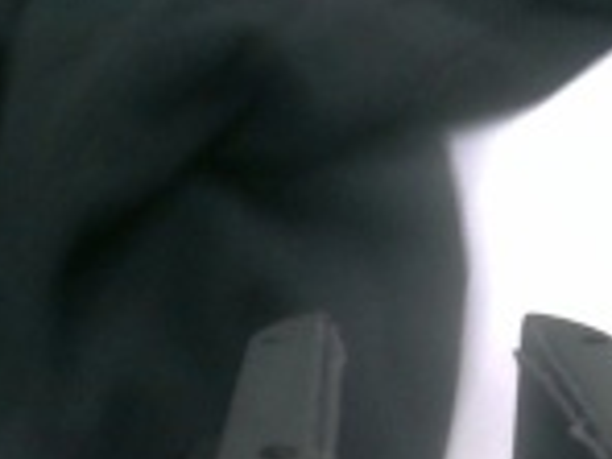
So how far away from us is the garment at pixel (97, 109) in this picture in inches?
Estimated at 7.1 inches.

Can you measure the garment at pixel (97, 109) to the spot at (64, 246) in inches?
Around 1.1 inches, point to point.

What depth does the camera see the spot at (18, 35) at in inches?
That's 7.8 inches.

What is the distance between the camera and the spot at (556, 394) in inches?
The camera is 3.4 inches from the spot at (556, 394).

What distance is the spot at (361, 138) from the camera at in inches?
It's roughly 7.5 inches from the lens.

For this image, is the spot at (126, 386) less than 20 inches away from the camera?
Yes

